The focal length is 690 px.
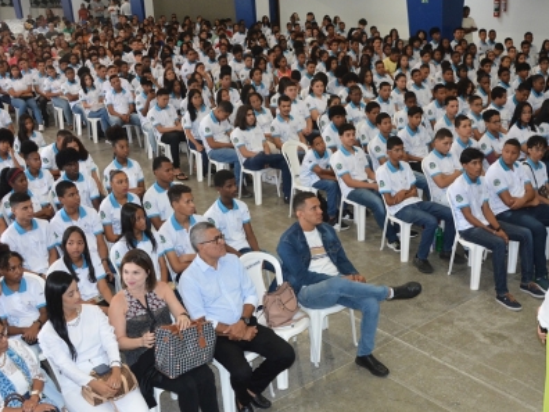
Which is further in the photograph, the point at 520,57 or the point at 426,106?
the point at 520,57

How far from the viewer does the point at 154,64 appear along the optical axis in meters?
11.8

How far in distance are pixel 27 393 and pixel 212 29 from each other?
1520cm

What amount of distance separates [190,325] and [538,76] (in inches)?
234

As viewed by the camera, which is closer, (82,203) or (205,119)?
(82,203)

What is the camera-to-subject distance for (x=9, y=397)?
3.13m

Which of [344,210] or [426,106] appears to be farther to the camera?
[426,106]

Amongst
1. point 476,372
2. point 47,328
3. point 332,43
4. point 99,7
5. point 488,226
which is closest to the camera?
point 47,328

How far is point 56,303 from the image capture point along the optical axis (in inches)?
129

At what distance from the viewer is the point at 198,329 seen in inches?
131

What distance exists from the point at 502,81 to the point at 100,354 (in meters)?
6.79

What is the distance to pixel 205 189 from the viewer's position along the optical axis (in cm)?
750

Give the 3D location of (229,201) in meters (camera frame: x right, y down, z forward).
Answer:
(-0.31, -0.03, 4.80)

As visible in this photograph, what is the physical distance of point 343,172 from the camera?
230 inches

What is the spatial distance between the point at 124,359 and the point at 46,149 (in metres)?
3.43

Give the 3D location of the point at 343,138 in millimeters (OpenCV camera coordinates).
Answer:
(584, -577, 5852)

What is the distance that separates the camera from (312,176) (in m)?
6.22

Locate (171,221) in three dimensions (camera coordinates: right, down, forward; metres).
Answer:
(-0.67, 0.10, 4.54)

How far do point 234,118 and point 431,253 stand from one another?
2970 millimetres

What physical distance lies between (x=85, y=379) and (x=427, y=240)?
2.92 m

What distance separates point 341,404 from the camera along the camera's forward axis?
3.72 metres

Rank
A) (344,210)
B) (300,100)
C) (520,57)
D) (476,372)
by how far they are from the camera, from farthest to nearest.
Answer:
(520,57), (300,100), (344,210), (476,372)

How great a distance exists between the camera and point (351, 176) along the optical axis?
5897mm
